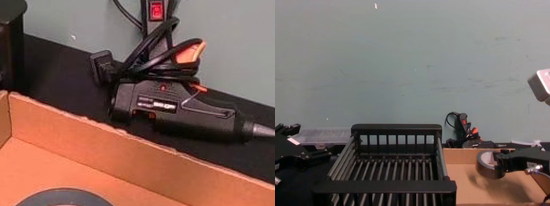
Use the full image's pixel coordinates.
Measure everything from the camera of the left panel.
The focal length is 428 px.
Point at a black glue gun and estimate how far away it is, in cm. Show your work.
Position in the image: (173, 113)
Edges: (110, 117), (204, 50)
Apparent size = √((204 − 110)² + (117 − 50)²) = 115 px
True size ≈ 8.2 cm
Depth = focal length × true size ÷ apparent size = 428 × 8.2 ÷ 115 = 30.5 cm
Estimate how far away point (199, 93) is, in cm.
30.4
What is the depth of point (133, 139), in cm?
25.1
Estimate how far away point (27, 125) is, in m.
0.281
